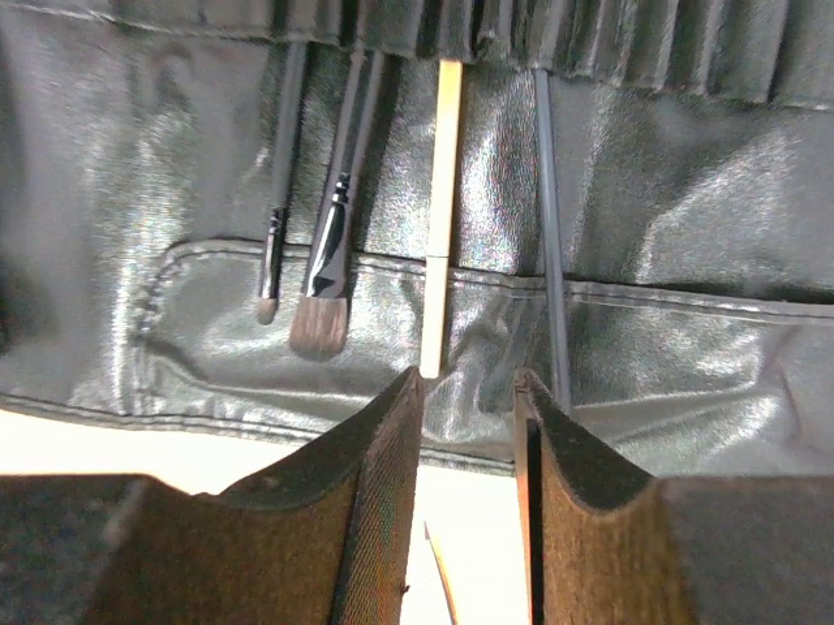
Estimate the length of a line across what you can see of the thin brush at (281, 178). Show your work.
True span ≈ 8.9 cm
Edges: (265, 324), (297, 41)
Span in pixels = sqrt((297 - 265)^2 + (324 - 41)^2) = 285 px
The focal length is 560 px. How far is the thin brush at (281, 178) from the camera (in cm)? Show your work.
Depth = focal length * true span / span in pixels = 560 * 8.9 / 285 = 17.5 cm
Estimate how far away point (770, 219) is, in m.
0.173
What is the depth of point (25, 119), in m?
0.179
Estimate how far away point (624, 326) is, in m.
0.183
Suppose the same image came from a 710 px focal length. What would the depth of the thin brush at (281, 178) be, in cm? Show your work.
Depth = focal length * true span / span in pixels = 710 * 8.9 / 285 = 22.2 cm
